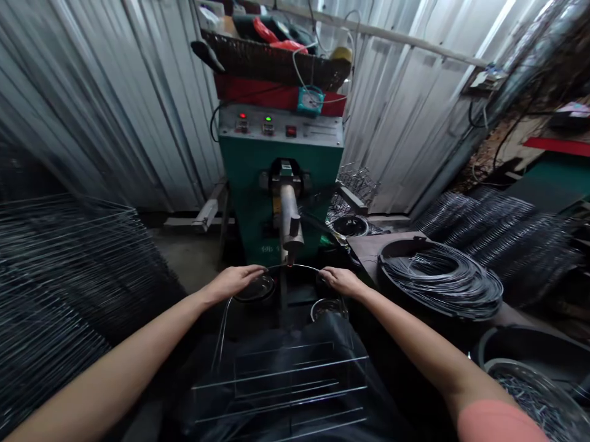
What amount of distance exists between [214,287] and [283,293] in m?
0.717

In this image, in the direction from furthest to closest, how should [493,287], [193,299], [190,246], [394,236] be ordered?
[190,246], [394,236], [493,287], [193,299]

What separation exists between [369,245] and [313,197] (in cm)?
39.2

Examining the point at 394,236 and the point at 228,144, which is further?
the point at 394,236

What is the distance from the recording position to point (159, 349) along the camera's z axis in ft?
0.930

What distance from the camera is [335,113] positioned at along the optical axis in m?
0.596

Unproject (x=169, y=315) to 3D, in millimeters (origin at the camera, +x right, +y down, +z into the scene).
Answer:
(-178, 184, 313)

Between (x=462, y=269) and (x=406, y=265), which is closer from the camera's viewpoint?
(x=462, y=269)

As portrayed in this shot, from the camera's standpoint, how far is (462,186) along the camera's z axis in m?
1.661

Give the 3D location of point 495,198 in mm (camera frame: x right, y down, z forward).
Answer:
(1419, -217, 1169)

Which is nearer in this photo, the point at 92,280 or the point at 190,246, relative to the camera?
the point at 92,280

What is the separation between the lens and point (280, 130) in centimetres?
57.5

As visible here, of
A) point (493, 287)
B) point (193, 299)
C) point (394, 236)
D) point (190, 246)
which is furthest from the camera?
point (190, 246)

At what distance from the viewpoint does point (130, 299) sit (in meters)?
0.633

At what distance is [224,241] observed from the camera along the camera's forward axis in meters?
1.096

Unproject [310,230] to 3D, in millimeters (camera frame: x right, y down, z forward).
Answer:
(79, 56, 900)

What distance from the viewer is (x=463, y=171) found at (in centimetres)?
163.2

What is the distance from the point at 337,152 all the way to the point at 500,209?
132.4 centimetres

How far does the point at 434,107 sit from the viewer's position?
1040 mm

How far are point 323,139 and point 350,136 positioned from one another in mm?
703

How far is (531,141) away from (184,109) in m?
2.034

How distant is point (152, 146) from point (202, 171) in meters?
0.256

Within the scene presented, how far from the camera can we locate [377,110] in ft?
3.367
